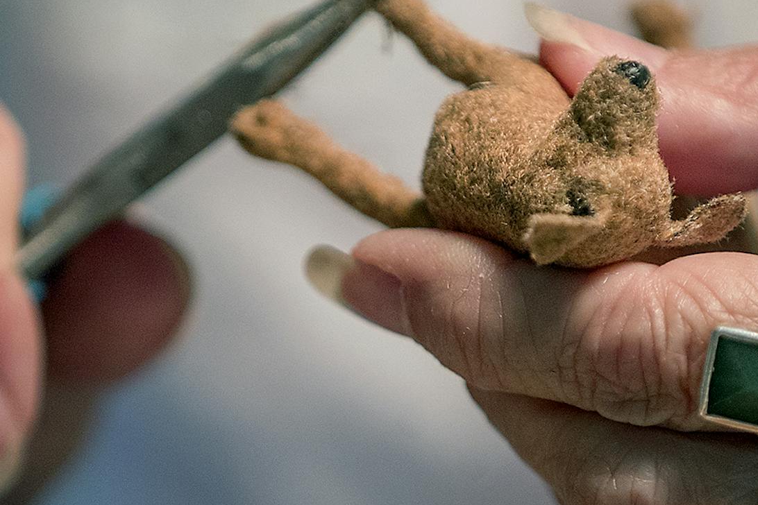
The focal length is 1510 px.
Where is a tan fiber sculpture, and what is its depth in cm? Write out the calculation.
Location: (512, 146)
Edge pixels: (244, 109), (744, 209)
Apparent size = √((744 − 244)² + (209 − 109)²) = 510 px
Physical size ≈ 5.6 cm
Depth = focal length × physical size / apparent size = 1510 × 5.6 / 510 = 16.6 cm
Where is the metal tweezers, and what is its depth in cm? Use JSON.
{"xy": [188, 127], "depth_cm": 19.8}
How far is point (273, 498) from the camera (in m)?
0.292
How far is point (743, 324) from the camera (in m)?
0.161
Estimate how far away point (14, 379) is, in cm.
22.1
